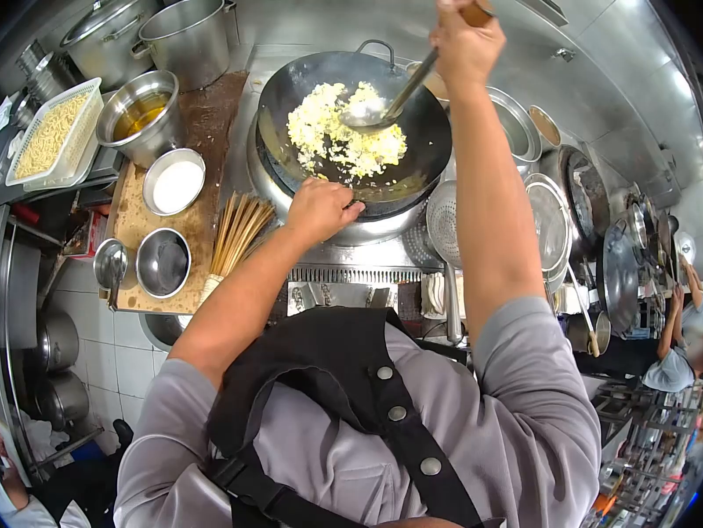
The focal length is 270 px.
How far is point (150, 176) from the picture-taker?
0.490m

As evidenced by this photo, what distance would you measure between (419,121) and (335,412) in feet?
2.168

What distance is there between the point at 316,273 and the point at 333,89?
48.3 centimetres

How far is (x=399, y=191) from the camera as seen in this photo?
0.586 meters

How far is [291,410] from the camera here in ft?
0.672

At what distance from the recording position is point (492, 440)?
0.141 m

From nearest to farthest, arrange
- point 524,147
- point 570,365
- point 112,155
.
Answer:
1. point 570,365
2. point 112,155
3. point 524,147

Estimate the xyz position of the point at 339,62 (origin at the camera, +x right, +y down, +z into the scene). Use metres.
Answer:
(-0.024, -0.511, 0.548)

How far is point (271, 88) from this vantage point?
0.484m

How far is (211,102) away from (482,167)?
74.6cm

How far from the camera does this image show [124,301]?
0.481 meters

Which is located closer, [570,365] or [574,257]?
[570,365]

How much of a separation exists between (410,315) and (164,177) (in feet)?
2.253

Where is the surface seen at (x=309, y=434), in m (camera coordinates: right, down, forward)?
(-0.033, 0.137, 0.185)

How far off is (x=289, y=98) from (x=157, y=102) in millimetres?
371

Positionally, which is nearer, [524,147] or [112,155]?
[112,155]

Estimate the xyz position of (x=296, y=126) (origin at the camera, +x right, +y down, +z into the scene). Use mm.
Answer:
(-123, -315, 556)

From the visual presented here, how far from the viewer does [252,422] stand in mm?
173

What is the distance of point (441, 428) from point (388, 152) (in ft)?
1.901

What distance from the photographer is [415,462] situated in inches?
5.87

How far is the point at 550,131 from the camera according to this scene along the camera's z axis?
2.610 ft

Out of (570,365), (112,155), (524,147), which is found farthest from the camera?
(524,147)
